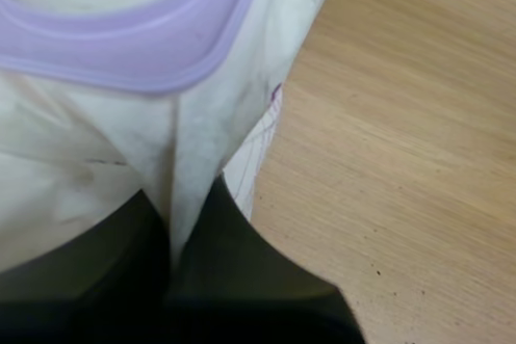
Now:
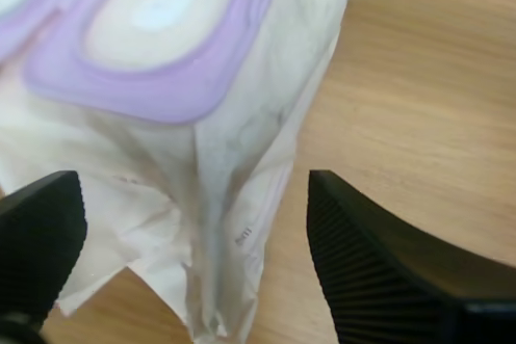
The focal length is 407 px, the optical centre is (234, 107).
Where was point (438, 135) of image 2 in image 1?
[443, 139]
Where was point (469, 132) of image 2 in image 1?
[476, 139]
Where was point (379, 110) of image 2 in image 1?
[380, 103]
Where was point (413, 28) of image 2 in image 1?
[425, 15]
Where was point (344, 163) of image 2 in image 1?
[336, 160]
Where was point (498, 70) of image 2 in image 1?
[511, 73]
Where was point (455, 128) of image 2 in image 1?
[461, 133]
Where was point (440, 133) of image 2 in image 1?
[445, 137]
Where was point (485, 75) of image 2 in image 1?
[497, 77]
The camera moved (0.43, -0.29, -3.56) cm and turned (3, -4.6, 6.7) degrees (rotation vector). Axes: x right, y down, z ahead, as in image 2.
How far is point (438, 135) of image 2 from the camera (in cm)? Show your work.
Match in image 1: (443, 139)
Lens distortion: small
With the camera's turn undone = (443, 139) rotated by (-3, 4.6, -6.7) degrees = (491, 135)
Shift in x = 491 - 438 = 53 px
Pixels from centre = 491 - 234 = 257 px
Depth = (focal length * move right - pixels from centre * move ahead) / shift = (407 * 0.43 - 257 * (-3.56)) / 53 = (175.01 - (-914.92)) / 53 = 1089.93 / 53 = 20.6 cm
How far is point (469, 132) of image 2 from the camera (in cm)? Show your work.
Match in image 1: (476, 139)
Lens distortion: small
With the camera's turn undone = (476, 139) rotated by (-3, 4.6, -6.7) degrees = (527, 131)
Shift in x = 527 - 469 = 58 px
Pixels from centre = 527 - 234 = 293 px
Depth = (focal length * move right - pixels from centre * move ahead) / shift = (407 * 0.43 - 293 * (-3.56)) / 58 = (175.01 - (-1043.08)) / 58 = 1218.09 / 58 = 21.0 cm
